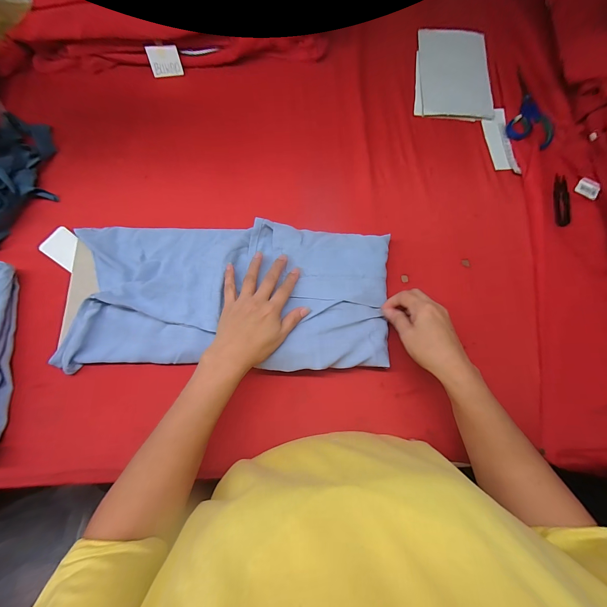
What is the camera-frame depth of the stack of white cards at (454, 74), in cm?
52.2
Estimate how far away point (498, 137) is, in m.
0.49
